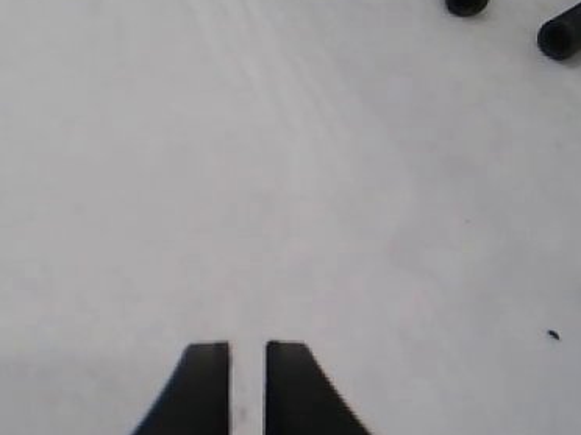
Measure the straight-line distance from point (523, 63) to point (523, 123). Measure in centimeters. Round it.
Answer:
4cm
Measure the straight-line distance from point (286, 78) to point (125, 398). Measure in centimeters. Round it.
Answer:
14cm
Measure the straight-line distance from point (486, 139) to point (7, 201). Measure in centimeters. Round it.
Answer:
18cm
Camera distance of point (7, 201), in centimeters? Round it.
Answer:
23cm
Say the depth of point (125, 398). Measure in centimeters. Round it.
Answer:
21cm
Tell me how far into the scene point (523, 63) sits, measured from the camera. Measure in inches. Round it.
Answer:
13in
